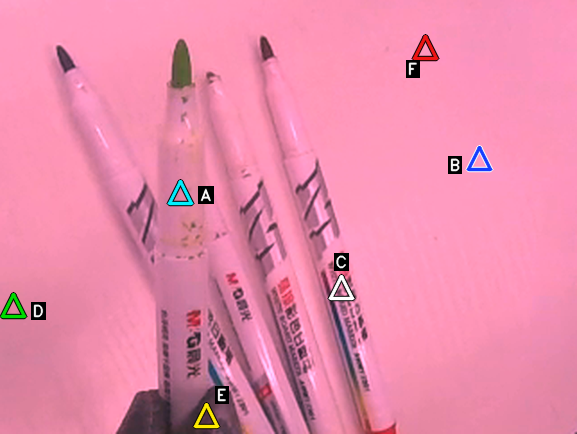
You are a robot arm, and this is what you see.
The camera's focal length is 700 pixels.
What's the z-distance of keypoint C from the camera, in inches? about 8.6 inches
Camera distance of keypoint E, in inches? about 4.9 inches
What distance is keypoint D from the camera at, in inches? about 6.9 inches
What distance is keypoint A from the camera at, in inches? about 4.7 inches
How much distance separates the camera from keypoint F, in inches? about 9.6 inches
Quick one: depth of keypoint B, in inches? about 10.1 inches
